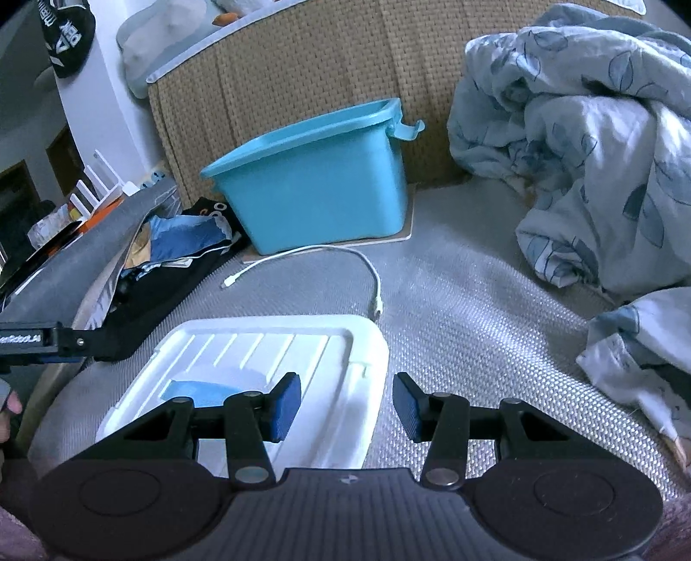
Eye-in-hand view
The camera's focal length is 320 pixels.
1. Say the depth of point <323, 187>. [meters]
The depth is 0.360m.
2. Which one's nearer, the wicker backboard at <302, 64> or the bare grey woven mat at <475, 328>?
It looks like the bare grey woven mat is nearer.
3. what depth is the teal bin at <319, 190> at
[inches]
The depth is 14.3in.
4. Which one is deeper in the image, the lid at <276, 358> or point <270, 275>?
Point <270, 275>, by depth.
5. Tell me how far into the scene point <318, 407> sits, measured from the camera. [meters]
Roughly 0.207m.
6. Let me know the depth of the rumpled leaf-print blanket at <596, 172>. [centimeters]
Close to 18.1cm.
